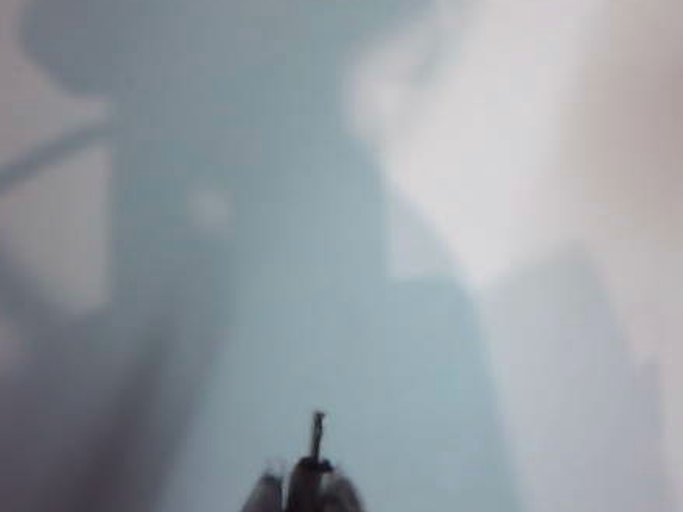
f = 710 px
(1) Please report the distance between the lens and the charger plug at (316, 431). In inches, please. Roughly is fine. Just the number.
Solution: 6
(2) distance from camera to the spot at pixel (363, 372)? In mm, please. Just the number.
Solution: 157
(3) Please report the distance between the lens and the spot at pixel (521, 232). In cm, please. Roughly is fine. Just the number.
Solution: 18
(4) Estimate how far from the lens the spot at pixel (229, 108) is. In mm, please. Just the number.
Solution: 154
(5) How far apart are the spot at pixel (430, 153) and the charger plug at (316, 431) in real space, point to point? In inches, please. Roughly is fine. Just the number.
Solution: 3
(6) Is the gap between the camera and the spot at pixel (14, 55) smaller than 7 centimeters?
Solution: no
